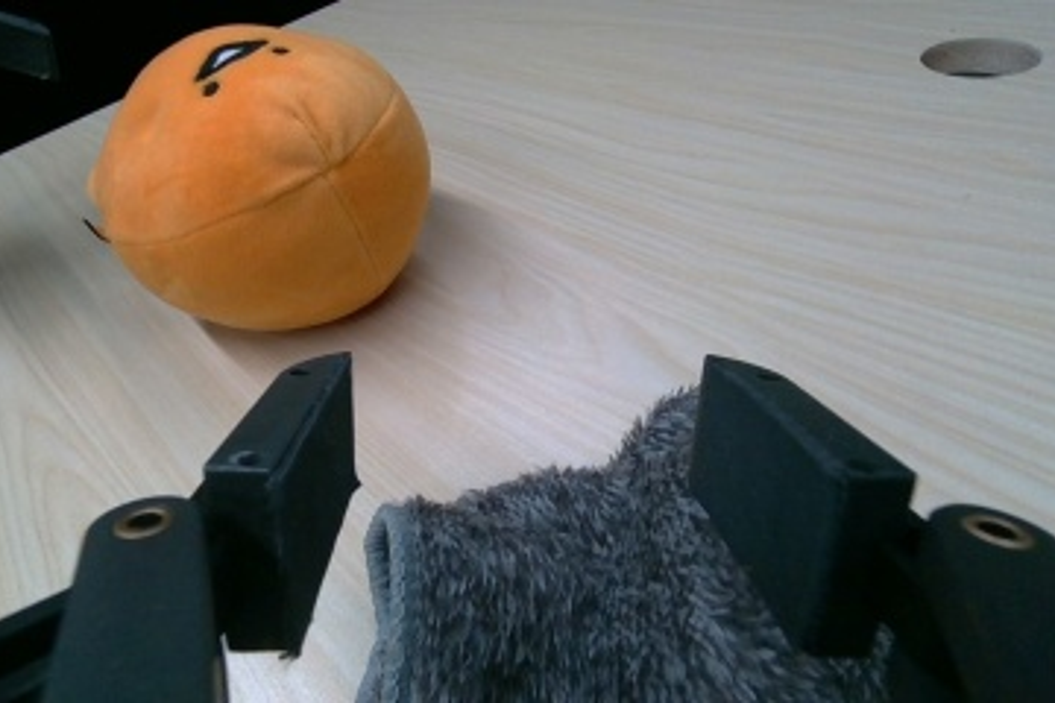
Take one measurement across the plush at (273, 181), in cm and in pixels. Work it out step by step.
True span ≈ 11.7 cm
Edges: (109, 126), (420, 230)
Span in the image = sqrt((420 - 109)^2 + (230 - 126)^2) = 328 px
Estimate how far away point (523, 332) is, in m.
0.24
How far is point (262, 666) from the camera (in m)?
0.17
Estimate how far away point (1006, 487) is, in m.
0.17
